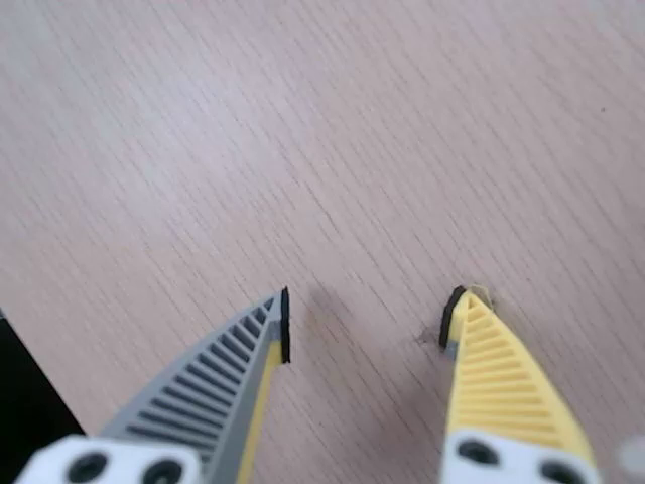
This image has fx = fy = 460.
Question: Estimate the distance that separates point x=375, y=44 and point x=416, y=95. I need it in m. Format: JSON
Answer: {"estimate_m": 0.016}

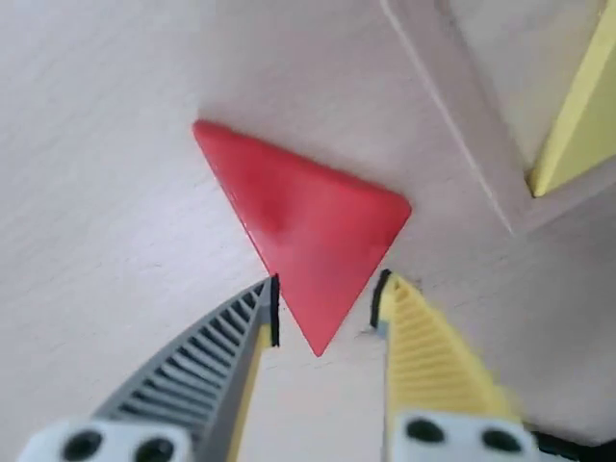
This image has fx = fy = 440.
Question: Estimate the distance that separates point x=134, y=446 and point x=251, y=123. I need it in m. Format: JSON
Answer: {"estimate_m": 0.082}

